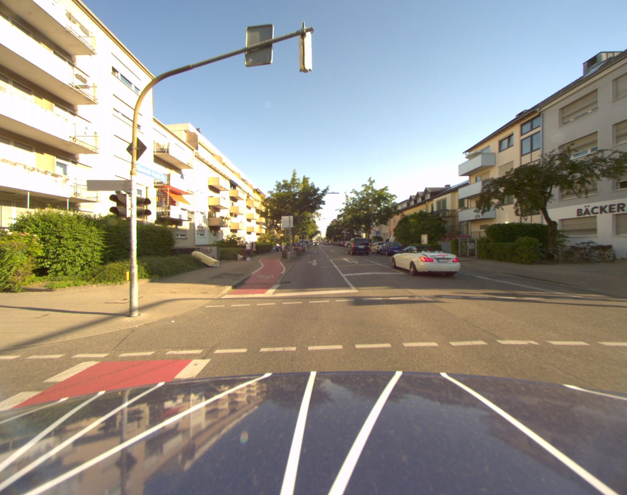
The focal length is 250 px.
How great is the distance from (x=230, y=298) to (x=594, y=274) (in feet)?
46.9

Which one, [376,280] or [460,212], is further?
[460,212]

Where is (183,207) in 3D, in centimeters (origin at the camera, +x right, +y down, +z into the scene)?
(-1404, -425, 2715)

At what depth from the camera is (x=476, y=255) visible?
18.3 meters

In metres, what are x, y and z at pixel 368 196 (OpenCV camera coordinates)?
(7.97, -7.43, 36.52)

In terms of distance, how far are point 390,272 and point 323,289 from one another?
488cm

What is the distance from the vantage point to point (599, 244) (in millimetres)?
16652

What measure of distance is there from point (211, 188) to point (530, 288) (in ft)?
114

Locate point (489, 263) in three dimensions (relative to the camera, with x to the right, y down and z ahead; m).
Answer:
(10.54, 0.94, 15.17)

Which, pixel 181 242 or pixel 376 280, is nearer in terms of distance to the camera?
pixel 376 280

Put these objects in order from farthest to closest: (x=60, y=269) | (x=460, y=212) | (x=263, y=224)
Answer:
(x=263, y=224)
(x=460, y=212)
(x=60, y=269)

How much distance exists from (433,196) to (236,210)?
3145 cm

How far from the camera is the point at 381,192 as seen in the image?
1412 inches

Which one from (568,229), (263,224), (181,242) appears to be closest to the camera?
(568,229)

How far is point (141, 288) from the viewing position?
385 inches

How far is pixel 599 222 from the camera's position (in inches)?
656

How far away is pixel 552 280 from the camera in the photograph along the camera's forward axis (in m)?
9.45

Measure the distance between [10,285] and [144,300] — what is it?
4.69 meters

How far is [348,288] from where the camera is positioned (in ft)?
28.9

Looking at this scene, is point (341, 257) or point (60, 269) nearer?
point (60, 269)

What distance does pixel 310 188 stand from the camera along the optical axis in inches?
1093

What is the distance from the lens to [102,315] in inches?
253

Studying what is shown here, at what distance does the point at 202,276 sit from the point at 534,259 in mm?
17733
